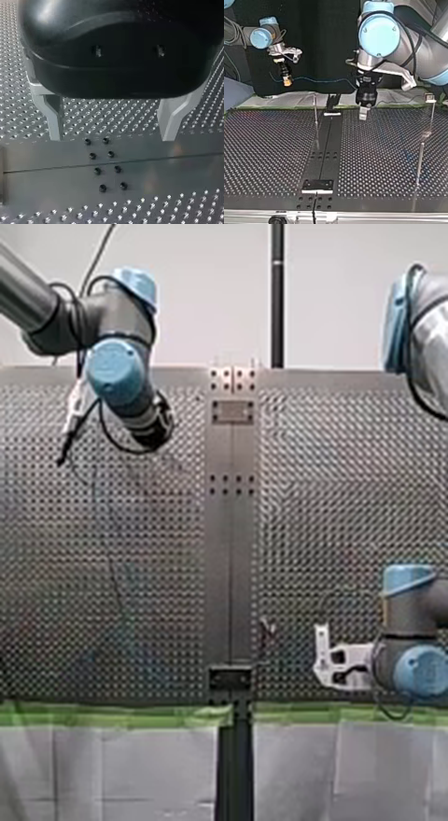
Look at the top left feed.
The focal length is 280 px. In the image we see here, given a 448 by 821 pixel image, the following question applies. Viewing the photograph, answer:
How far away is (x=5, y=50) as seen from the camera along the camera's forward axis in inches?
24.75

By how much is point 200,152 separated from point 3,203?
318 millimetres

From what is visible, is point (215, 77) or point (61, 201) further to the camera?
point (215, 77)

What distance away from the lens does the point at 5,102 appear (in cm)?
49.2

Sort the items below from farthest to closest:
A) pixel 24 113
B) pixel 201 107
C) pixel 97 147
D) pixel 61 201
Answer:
pixel 201 107 → pixel 24 113 → pixel 97 147 → pixel 61 201

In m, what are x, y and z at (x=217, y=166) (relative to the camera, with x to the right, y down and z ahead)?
(0.167, 0.087, 0.465)

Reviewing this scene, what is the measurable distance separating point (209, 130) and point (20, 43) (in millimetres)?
464

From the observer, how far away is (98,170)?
0.404m

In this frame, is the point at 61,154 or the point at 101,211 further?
the point at 61,154

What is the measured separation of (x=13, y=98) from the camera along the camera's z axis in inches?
19.80

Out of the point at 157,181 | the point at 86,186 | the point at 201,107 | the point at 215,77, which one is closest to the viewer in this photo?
the point at 86,186

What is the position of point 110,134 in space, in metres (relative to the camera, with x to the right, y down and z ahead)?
(-0.002, 0.038, 0.476)

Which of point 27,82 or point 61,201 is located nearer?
point 61,201

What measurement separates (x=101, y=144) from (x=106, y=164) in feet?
0.142

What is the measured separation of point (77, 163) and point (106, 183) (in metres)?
0.052

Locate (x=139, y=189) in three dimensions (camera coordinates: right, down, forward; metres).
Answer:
(0.038, 0.108, 0.398)

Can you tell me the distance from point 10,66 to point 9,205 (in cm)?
33.4

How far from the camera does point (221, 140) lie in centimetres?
52.1

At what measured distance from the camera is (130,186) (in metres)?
0.398

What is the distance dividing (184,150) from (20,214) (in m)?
0.279

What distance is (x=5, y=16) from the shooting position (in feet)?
2.543

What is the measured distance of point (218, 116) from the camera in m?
0.582

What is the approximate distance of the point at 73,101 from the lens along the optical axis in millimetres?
533
